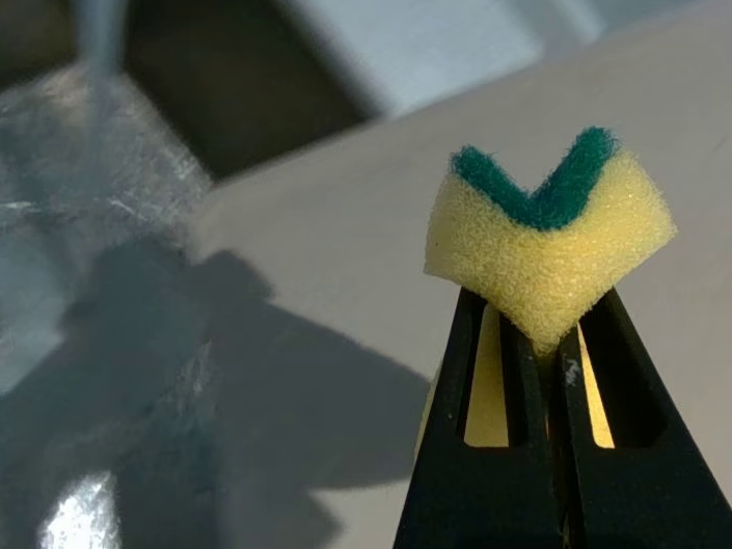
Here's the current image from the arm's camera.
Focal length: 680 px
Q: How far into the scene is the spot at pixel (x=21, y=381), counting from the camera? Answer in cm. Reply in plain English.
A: Looking through the camera, the spot at pixel (x=21, y=381) is about 52 centimetres away.
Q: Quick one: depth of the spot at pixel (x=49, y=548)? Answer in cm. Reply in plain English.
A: The distance from the camera to the spot at pixel (x=49, y=548) is 49 centimetres.
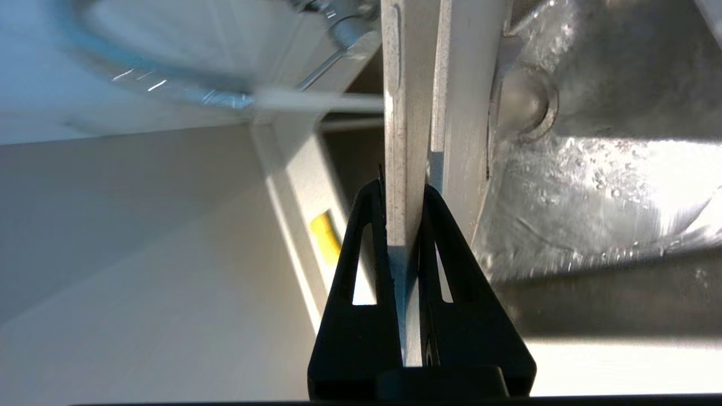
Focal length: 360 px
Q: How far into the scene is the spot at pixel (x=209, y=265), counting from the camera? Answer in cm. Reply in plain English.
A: Looking through the camera, the spot at pixel (x=209, y=265) is about 66 centimetres away.
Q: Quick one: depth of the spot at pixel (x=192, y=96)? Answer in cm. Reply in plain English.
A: The distance from the camera to the spot at pixel (x=192, y=96) is 62 centimetres.
